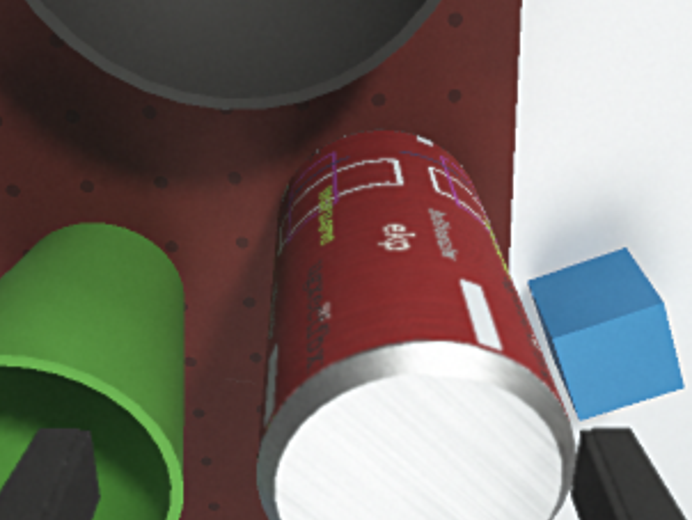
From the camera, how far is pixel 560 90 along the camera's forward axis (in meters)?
0.258

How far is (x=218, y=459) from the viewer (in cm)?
32.6

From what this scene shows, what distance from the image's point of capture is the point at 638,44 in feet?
0.827

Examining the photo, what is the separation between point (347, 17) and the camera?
0.224m

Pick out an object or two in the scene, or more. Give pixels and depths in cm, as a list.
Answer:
- cube (608, 333): 26.1 cm
- can (402, 374): 15.8 cm

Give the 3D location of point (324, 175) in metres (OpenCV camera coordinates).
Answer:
(-0.006, -0.024, 0.240)

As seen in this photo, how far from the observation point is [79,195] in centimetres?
27.0

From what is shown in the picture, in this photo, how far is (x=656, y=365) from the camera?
0.877 feet

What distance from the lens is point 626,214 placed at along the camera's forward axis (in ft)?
0.920

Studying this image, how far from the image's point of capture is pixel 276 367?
0.181 metres
